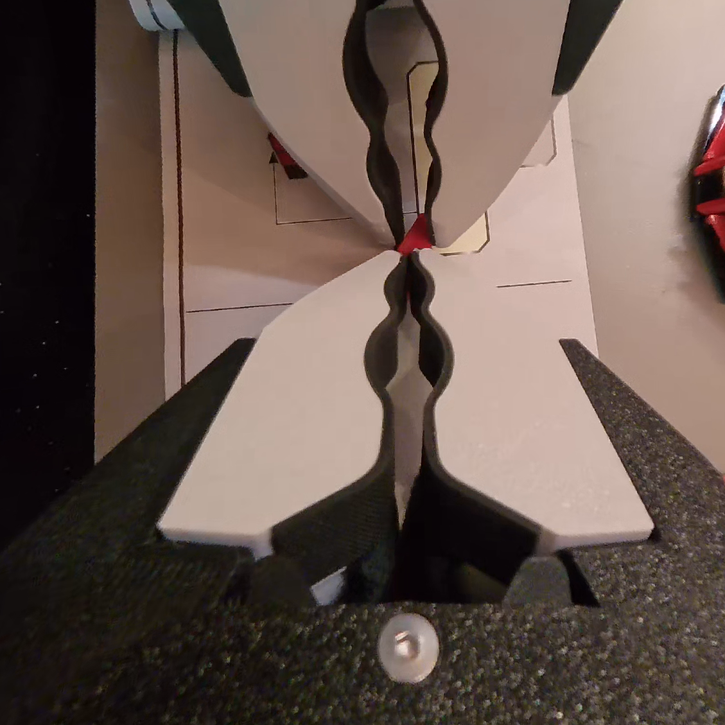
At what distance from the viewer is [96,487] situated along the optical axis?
76mm

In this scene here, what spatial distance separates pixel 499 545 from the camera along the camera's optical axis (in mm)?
71

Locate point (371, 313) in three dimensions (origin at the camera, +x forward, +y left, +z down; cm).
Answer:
(10.2, -0.2, -1.1)

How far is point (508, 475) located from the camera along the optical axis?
7.2 cm

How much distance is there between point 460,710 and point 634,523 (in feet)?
0.10

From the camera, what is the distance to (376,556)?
151 millimetres

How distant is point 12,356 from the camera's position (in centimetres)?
17.5

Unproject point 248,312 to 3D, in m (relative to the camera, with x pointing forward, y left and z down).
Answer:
(0.159, 0.033, -0.017)

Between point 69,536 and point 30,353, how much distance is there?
12.6 cm

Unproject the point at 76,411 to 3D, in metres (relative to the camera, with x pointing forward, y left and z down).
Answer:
(0.177, 0.088, 0.013)

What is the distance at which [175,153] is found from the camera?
163 millimetres

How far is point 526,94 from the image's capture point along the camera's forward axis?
0.09m

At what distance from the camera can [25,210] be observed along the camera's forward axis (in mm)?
173

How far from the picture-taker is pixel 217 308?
0.529ft
